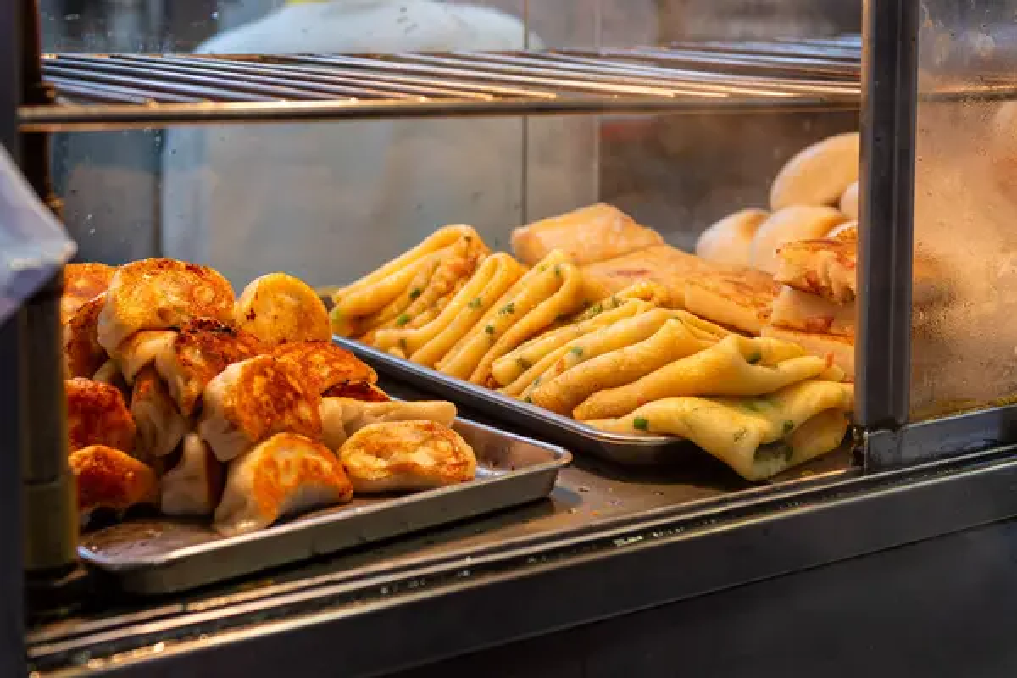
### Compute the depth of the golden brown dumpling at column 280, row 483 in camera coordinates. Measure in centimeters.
around 117.9cm

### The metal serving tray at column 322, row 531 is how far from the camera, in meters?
around 1.170m

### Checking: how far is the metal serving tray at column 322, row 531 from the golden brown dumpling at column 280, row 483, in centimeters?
around 3.7cm

